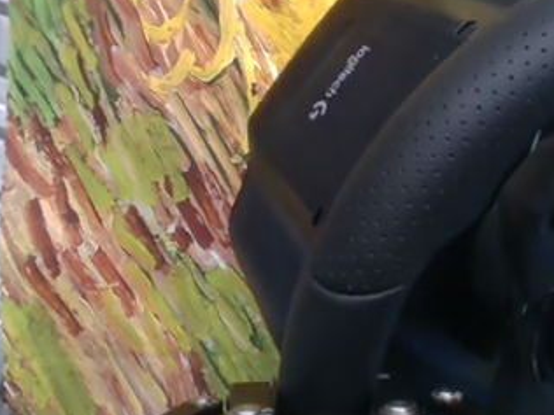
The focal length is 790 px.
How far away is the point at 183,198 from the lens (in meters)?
0.505

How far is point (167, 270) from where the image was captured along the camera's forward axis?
50.7cm

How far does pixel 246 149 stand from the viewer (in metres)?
0.494

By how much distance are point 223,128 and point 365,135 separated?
16.1 cm

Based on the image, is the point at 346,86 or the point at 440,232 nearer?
the point at 440,232

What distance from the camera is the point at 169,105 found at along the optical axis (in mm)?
509

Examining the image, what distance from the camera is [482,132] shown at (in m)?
0.193

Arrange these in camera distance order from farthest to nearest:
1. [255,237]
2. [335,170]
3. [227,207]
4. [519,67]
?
[227,207] > [255,237] > [335,170] > [519,67]

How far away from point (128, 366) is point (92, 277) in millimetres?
61

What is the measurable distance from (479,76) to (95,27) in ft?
1.255

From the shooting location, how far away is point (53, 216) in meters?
0.522

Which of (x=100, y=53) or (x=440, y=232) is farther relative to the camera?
(x=100, y=53)

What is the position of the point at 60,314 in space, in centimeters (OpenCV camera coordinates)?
(-13.6, 6.7, 51.8)

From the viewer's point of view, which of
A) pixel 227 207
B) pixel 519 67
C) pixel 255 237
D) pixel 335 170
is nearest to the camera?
pixel 519 67

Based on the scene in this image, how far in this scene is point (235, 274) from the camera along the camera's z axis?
494 millimetres

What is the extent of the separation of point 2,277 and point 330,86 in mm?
261

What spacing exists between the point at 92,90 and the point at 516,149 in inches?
14.96

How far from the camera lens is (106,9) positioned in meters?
0.525

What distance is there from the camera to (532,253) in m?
0.243

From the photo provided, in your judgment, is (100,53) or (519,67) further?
(100,53)

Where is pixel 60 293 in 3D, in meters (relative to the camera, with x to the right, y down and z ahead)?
(-0.136, 0.054, 0.517)

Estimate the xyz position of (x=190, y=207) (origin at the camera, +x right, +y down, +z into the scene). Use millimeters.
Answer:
(-54, 0, 503)

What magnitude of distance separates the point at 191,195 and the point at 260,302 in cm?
12.6
